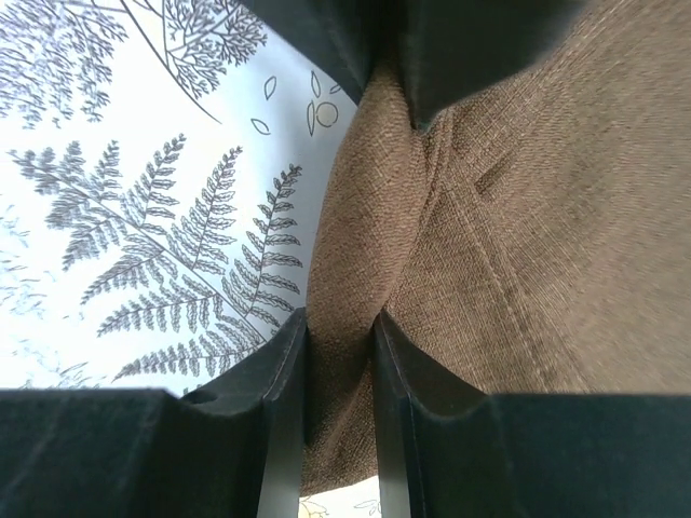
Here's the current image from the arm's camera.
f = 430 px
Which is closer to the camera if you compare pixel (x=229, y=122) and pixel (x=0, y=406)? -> pixel (x=0, y=406)
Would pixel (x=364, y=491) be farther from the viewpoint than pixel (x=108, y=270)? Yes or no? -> yes
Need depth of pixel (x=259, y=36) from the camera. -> about 13 cm
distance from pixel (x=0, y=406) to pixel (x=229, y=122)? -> about 12 cm
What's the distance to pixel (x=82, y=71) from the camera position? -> about 13 cm
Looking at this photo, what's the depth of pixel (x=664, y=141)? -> about 14 cm
